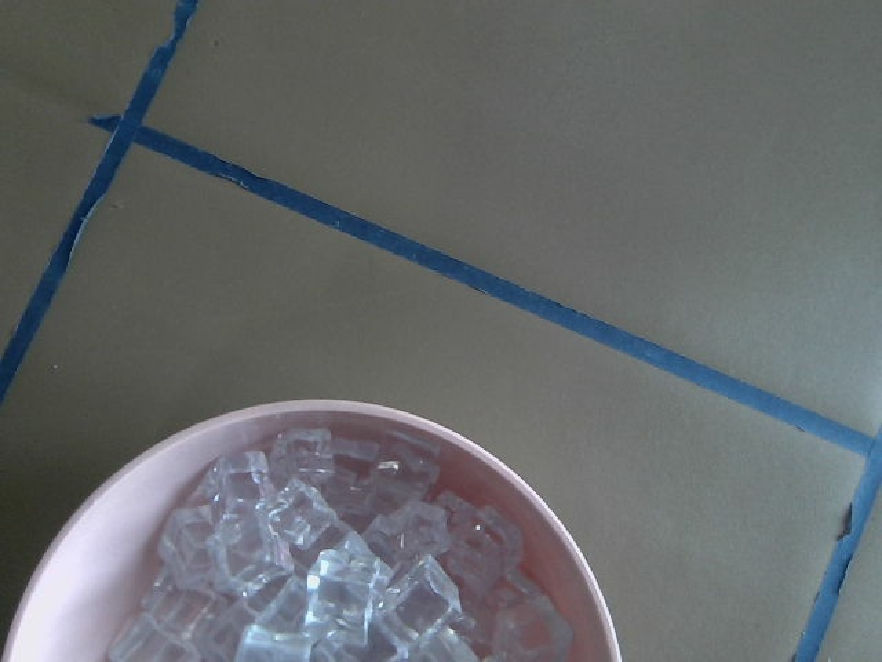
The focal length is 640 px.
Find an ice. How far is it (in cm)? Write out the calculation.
Location: (531, 633)
Edges: (495, 628), (571, 628)
Size in the image = 571 - 495 = 76 px
True size ≈ 3.0 cm
Distance = focal length * true size / size in the image = 640 * 3.0 / 76 = 25.3 cm
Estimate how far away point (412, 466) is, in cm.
25.0
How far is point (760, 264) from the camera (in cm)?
32.0
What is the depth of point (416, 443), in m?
0.242
